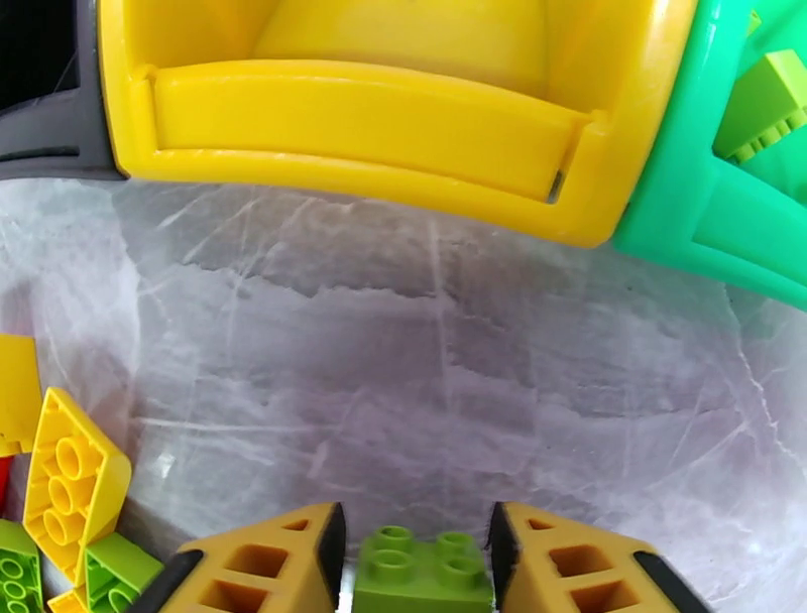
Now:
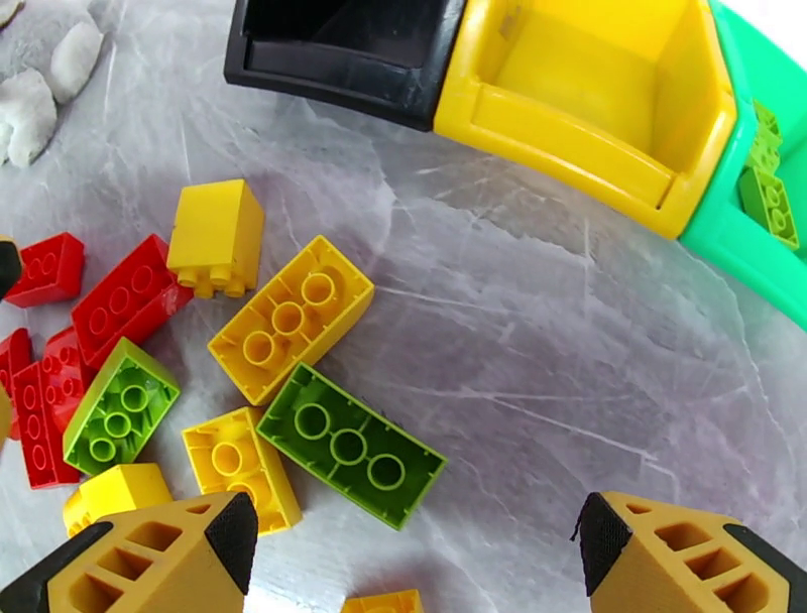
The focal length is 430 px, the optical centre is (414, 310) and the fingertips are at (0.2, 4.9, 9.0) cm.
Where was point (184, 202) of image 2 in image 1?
out of view
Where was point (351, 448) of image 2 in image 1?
out of view
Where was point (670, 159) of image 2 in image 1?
[571, 87]
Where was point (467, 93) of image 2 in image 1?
[135, 102]
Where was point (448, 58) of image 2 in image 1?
[98, 60]
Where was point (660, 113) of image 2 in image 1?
[552, 3]
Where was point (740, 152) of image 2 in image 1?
[728, 39]
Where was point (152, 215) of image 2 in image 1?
out of view
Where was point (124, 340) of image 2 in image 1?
out of view
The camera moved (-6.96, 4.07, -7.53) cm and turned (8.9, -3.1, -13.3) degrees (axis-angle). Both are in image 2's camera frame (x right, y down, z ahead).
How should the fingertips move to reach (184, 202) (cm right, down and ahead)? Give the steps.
In image 1: out of view, so can't triangulate
Estimated depth ≈ 16.0 cm
Right of the camera ≈ -10.0 cm
Down from the camera ≈ -4.7 cm
From the fingertips = (right, down, depth) − fingertips = (-10.0, -4.7, 16.0) − (0.2, 4.9, 9.0) = (-10.2, -9.6, 7.0) cm
Would closing now pinch that exact spot? no
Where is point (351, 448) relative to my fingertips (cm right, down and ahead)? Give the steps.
In image 1: out of view, so can't triangulate
Estimated depth ≈ 14.8 cm
Right of the camera ≈ -2.3 cm
Down from the camera ≈ 5.0 cm
From the fingertips = (right, down, depth) − fingertips = (-2.3, 5.0, 14.8) − (0.2, 4.9, 9.0) = (-2.5, 0.1, 5.8) cm
Would closing now pinch that exact spot? no
